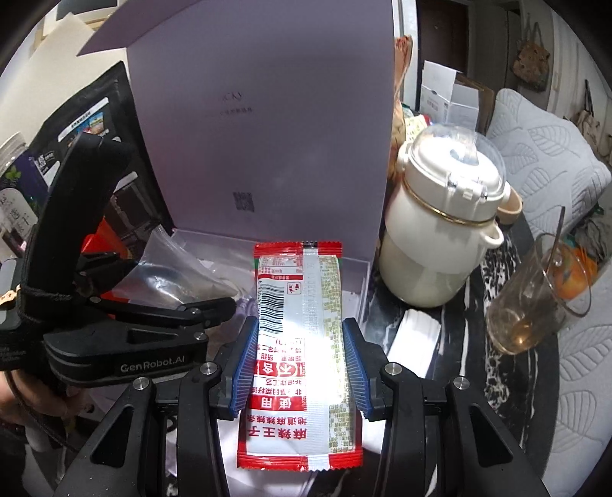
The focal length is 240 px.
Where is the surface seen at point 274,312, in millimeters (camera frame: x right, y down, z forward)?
(-14, 27, 123)

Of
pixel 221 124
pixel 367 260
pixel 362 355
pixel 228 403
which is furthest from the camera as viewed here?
pixel 367 260

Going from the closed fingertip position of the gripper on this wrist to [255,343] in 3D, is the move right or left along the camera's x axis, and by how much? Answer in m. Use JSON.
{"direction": "left", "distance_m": 0.023}

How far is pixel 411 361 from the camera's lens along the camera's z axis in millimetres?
168

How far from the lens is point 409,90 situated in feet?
1.790

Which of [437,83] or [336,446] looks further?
[437,83]

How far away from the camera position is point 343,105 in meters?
0.110

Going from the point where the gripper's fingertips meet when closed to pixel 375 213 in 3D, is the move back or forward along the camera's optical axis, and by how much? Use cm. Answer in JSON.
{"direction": "forward", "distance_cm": 2.6}

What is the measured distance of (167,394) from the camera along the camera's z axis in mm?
63

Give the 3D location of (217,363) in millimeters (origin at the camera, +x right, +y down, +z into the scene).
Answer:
(-31, 37, 77)

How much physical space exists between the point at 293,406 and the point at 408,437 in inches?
2.32

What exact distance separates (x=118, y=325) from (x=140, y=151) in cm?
21.2

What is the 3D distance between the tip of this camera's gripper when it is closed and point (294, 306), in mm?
13

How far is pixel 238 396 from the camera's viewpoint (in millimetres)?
68

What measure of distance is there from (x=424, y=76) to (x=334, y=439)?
0.771 m

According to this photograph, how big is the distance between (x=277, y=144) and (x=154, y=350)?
0.138 meters

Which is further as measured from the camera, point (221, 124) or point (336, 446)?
point (221, 124)

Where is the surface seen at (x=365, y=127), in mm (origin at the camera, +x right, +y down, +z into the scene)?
(37, -77, 116)

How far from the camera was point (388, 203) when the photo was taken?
0.176 meters

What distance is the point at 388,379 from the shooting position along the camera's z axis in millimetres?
69

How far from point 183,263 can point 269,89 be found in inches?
5.26

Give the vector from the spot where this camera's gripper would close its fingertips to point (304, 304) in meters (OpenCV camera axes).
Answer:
(0.001, -0.013, -0.003)

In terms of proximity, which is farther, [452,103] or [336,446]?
[452,103]

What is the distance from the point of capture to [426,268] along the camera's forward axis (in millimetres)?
162

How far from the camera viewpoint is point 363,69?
0.299 ft

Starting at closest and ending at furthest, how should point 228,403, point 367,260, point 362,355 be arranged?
point 228,403, point 362,355, point 367,260

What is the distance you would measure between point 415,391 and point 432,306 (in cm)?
16.3
